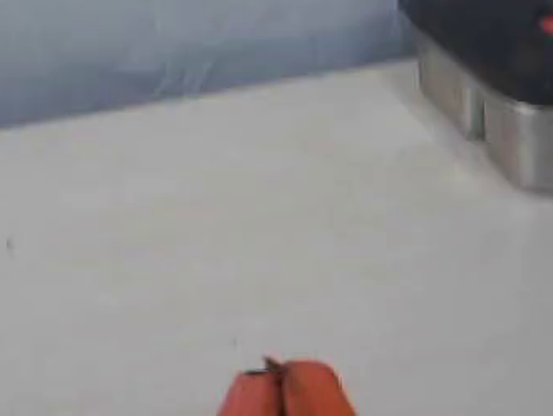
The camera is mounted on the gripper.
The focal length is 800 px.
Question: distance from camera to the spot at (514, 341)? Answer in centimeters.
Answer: 41.6cm.

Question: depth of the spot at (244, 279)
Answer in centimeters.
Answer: Approximately 47.9cm.

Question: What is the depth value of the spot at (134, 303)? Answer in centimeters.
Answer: The spot at (134, 303) sits about 46.6cm away.

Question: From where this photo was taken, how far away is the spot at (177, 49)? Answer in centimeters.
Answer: 72.1cm or so.

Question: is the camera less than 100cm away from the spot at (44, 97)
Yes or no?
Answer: yes

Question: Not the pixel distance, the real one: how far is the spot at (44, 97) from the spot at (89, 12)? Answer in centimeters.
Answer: They're about 8.8cm apart.

